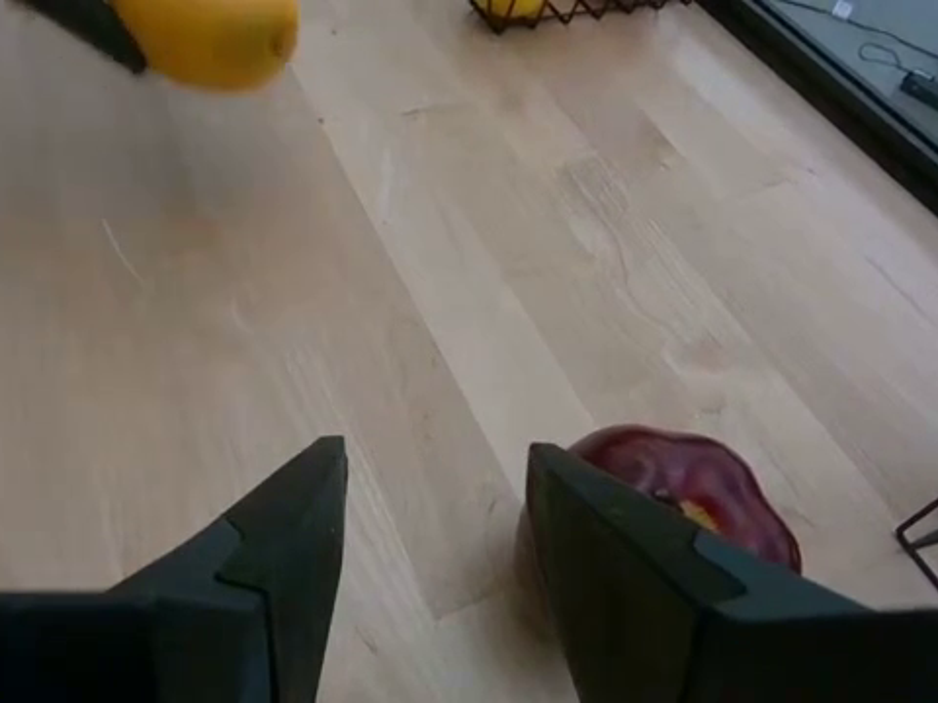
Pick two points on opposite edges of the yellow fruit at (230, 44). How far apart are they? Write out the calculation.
Physical size ≈ 5.8 cm
Edges: (139, 44), (294, 44)
Size in the image = 294 − 139 = 155 px
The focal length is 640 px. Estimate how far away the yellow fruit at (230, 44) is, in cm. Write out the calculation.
Distance = focal length × physical size / size in the image = 640 × 5.8 / 155 = 23.9 cm
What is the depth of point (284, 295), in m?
0.280
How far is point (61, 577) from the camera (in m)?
0.210
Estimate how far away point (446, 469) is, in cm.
24.3
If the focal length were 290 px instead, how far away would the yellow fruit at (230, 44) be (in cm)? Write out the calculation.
Distance = focal length × physical size / size in the image = 290 × 5.8 / 155 = 10.9 cm
